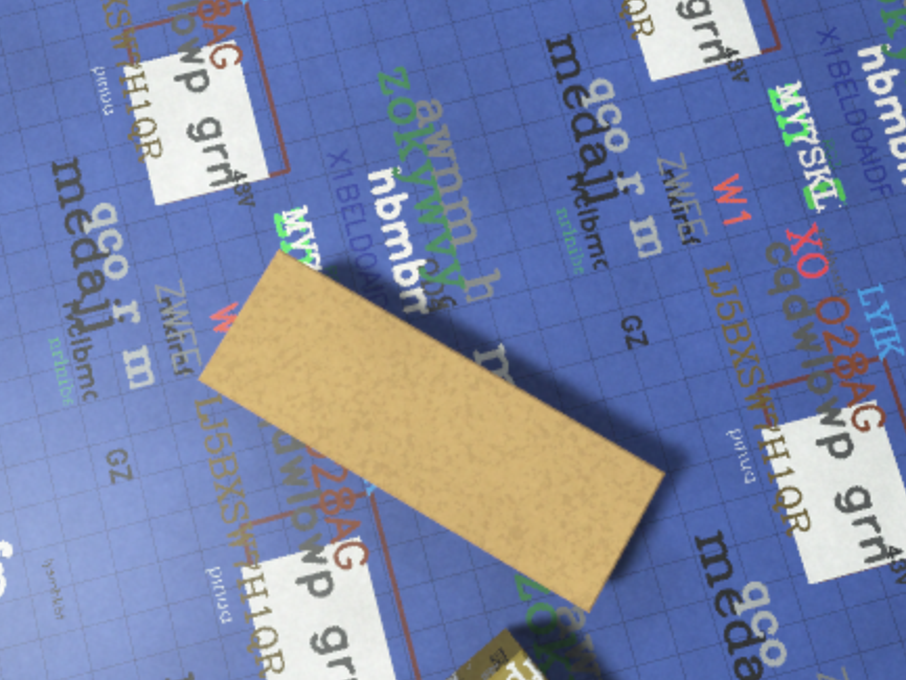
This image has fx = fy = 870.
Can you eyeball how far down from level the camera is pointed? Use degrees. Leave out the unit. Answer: 80
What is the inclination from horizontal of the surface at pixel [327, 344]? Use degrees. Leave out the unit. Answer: 0
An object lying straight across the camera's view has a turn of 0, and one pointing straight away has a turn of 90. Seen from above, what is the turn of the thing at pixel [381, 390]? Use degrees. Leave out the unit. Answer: 30
